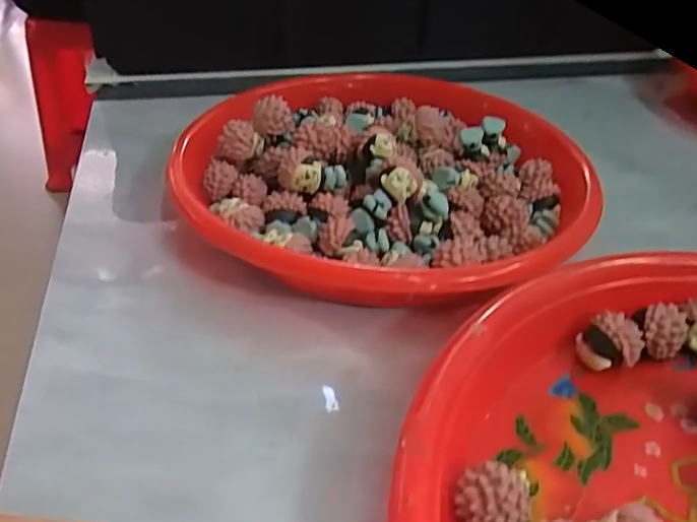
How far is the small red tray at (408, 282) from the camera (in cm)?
27.2
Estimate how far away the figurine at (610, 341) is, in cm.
20.6
